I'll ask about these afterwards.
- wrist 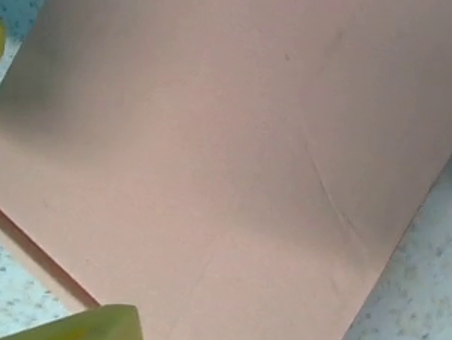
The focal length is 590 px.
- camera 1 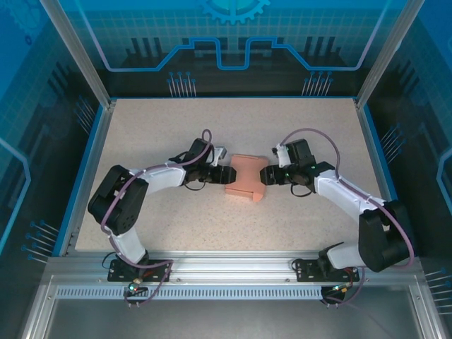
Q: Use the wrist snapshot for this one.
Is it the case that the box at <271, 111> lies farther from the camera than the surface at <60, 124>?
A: no
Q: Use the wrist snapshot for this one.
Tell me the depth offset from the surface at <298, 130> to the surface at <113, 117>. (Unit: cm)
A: around 3.1 cm
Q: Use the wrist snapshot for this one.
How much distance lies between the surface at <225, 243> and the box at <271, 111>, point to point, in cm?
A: around 3.8 cm
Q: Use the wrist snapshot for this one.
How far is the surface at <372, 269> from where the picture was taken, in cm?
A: around 14.4 cm
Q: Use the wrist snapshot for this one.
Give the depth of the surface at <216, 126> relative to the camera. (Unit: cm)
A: around 16.6 cm
